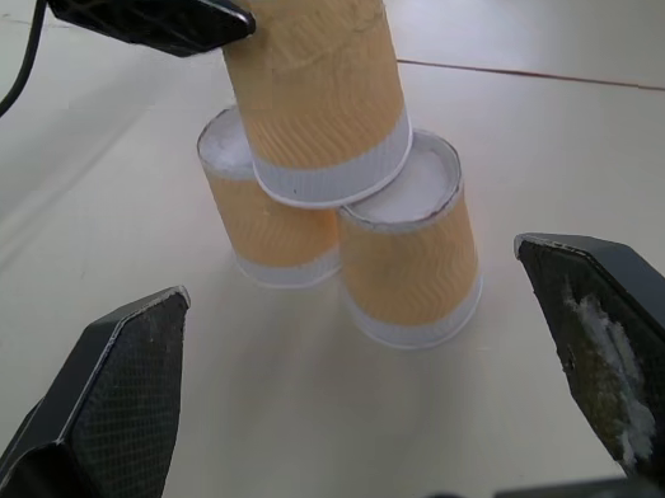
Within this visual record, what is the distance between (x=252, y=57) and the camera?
15.5cm

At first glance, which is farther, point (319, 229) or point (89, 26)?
point (319, 229)

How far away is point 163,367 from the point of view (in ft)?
0.280

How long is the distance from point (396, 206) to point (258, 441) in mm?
124

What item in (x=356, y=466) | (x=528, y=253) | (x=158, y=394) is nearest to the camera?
(x=158, y=394)

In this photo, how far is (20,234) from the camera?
1.088 feet

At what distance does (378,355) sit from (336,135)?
0.392ft

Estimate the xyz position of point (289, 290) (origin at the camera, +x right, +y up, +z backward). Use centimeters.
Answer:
(-2.4, -2.3, -27.6)

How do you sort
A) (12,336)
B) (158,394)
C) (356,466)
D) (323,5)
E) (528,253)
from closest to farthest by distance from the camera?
1. (158,394)
2. (528,253)
3. (323,5)
4. (356,466)
5. (12,336)

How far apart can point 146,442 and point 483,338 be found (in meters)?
0.198

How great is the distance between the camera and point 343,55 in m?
0.155

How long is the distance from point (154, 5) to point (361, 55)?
0.063m

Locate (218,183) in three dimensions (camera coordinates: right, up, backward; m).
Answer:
(-0.052, 0.030, -0.224)

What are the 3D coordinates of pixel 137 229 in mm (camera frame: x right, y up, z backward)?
(-127, 13, -321)

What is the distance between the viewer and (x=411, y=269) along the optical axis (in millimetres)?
202

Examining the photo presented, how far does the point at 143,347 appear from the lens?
0.079m

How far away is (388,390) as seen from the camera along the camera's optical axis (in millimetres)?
234

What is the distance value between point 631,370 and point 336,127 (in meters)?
0.122

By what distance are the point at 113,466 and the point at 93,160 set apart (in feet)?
1.160

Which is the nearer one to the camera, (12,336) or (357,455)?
(357,455)

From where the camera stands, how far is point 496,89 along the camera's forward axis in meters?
0.355

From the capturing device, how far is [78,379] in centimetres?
6.5

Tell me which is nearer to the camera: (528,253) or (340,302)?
(528,253)
